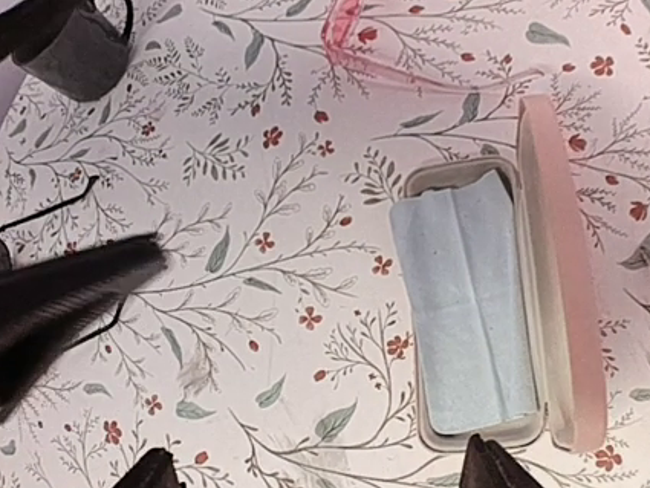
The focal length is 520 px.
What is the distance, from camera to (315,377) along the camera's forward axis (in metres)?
0.307

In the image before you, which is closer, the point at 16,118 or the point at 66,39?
the point at 66,39

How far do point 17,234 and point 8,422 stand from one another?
0.605 ft

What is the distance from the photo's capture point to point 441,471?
0.264m

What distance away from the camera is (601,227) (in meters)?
0.268

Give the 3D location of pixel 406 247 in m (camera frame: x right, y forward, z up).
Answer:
(0.045, 0.289, -0.002)

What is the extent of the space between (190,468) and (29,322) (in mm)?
255

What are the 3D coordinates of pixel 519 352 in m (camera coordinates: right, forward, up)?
(0.103, 0.263, -0.059)

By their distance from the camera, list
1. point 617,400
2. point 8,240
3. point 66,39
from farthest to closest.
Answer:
1. point 8,240
2. point 66,39
3. point 617,400

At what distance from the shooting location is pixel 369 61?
1.170 ft

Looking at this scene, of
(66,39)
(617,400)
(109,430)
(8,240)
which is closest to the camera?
(617,400)

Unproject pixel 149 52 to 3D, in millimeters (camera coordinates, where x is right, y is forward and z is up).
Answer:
(-169, 459, 182)

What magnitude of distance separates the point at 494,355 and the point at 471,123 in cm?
14.5

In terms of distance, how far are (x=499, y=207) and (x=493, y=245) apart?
0.022m

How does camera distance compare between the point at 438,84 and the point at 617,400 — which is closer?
the point at 617,400

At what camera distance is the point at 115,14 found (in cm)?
50.5

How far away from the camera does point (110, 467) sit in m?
0.342

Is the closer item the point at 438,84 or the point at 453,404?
the point at 453,404

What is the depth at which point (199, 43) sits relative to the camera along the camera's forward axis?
17.08 inches

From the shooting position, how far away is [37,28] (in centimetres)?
14.7

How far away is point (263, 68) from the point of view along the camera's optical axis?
39.5cm

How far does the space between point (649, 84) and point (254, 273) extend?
0.286 metres

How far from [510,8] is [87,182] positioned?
379mm
